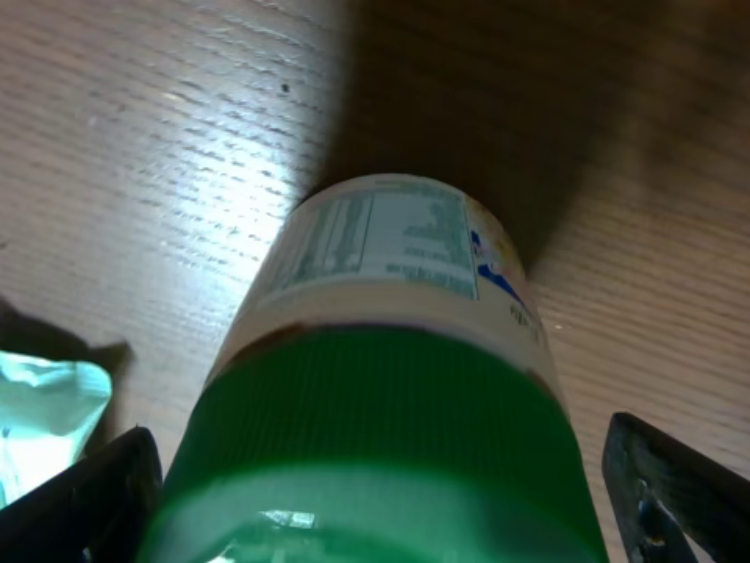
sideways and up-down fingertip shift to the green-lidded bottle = right: 0.2cm and up: 3.1cm
